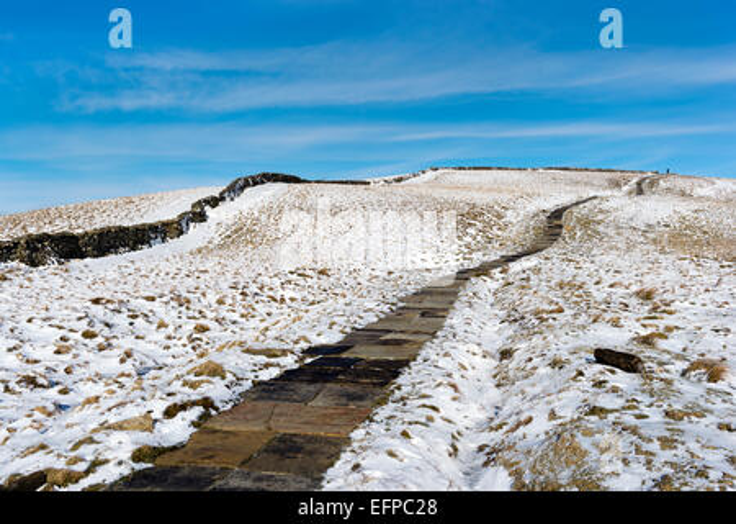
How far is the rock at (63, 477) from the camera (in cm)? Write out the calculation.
Edges: (46, 477), (85, 477)
Physical span ~ 37.5 cm
Span in pixels = 85 - 46 = 39 px
Focal length ~ 440 px
Depth = focal length * physical span / span in pixels = 440 * 37.5 / 39 = 423.1 cm
